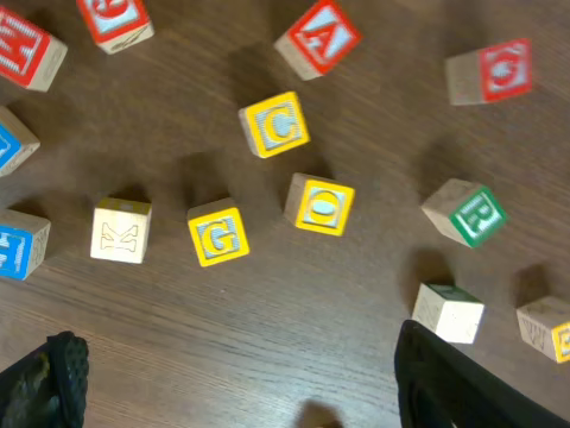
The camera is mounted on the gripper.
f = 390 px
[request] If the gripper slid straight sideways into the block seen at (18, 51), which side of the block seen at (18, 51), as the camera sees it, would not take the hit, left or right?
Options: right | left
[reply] left
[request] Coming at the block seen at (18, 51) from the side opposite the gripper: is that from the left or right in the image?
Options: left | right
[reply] left
